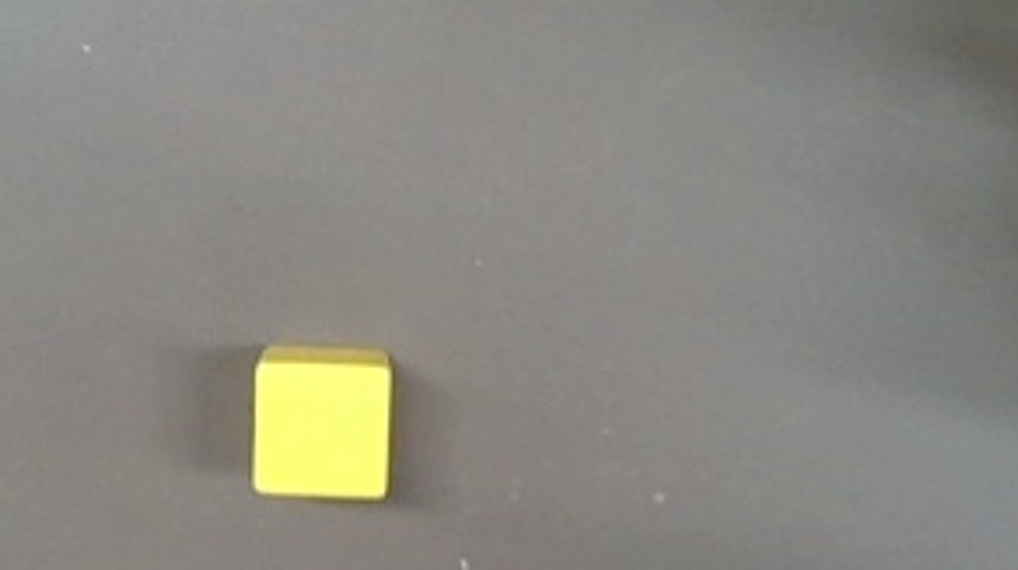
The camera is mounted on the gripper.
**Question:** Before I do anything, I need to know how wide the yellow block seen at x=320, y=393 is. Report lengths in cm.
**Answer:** Around 5 cm across.

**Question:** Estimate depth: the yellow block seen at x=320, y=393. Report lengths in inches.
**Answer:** It's roughly 20 in from the lens.

